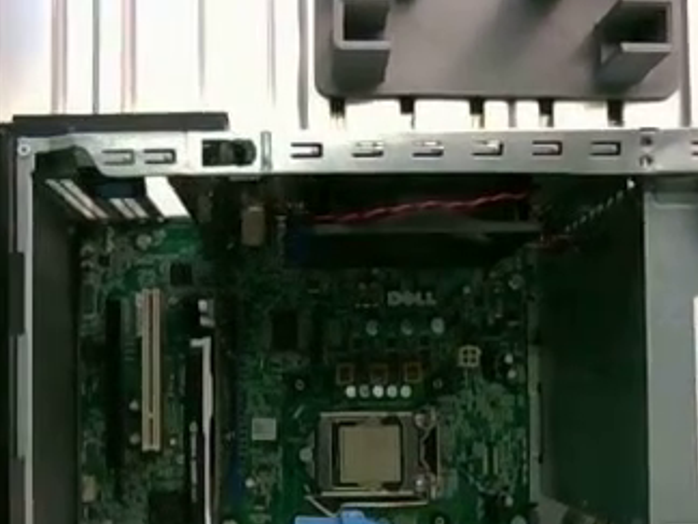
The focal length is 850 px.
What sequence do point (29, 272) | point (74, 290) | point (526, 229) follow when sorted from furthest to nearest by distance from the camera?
1. point (74, 290)
2. point (526, 229)
3. point (29, 272)

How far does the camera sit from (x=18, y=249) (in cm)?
30.9

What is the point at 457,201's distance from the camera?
1.089 feet

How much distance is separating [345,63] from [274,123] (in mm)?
53

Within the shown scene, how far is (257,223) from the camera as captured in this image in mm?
441

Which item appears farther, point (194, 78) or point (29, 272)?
point (194, 78)

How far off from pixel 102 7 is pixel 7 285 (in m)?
0.247

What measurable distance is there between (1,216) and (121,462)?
0.181 meters

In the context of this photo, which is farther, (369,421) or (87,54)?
(87,54)

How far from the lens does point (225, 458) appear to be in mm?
417

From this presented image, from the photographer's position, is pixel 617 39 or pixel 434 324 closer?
pixel 434 324

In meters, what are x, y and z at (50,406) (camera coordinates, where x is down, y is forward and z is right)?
(0.063, 0.361, -0.130)

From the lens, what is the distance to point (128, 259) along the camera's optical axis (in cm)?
46.2

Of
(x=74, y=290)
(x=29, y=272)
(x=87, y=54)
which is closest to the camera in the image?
(x=29, y=272)

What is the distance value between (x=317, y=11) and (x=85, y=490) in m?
0.294

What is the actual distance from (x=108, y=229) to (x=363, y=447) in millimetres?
181

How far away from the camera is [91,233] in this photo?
46.2 cm

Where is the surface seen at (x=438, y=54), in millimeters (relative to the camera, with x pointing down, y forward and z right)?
(-115, 502, 50)

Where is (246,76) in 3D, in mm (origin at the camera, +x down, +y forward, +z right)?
(-104, 497, -59)

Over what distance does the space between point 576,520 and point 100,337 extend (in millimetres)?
279

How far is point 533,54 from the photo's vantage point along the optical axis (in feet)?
1.659

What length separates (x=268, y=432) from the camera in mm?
450

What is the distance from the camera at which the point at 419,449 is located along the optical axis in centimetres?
45.1
